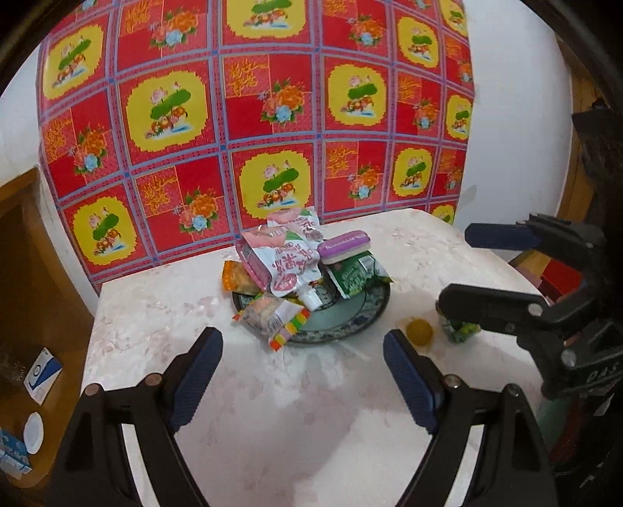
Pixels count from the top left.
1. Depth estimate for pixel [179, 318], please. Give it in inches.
Roughly 9.7 in.
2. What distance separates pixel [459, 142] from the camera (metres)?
Roughly 0.429 m.
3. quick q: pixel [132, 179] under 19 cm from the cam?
No.
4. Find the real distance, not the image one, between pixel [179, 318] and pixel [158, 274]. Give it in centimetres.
Roughly 11.3 cm.
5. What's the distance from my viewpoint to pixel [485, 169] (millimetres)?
Roughly 521 mm.
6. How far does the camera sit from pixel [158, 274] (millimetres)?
Roughly 315 mm.
